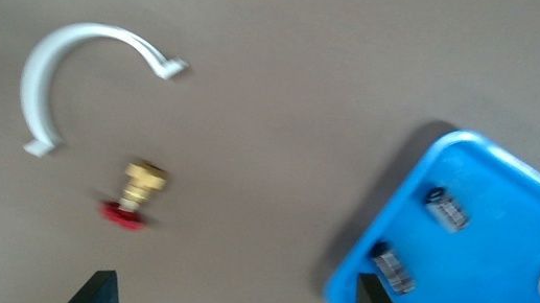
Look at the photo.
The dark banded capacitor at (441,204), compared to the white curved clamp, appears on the right side in the image.
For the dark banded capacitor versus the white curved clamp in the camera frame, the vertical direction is down.
